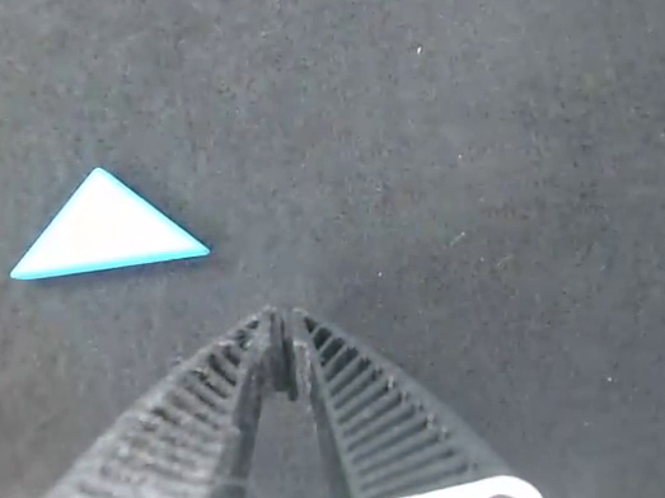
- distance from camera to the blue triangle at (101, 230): 5.6 inches
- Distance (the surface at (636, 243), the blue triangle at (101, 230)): 5.3 inches
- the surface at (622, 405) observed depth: 5.8 inches
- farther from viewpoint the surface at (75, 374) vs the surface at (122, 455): the surface at (75, 374)
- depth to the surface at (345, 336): 4.6 inches
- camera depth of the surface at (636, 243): 6.0 inches
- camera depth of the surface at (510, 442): 5.7 inches
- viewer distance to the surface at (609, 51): 6.2 inches
